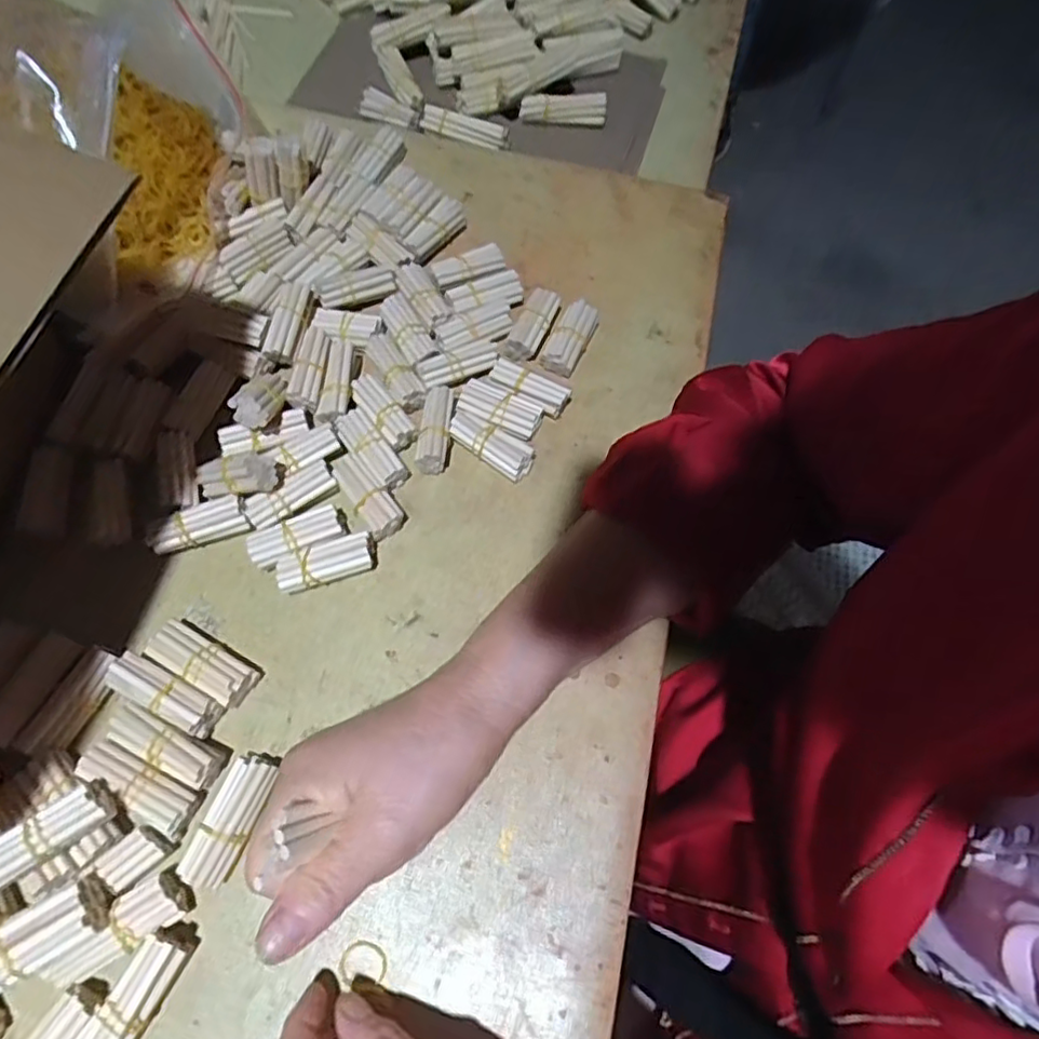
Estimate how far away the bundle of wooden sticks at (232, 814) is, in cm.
31.6
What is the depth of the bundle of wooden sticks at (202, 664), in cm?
34.6
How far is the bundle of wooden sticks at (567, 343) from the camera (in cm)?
43.3
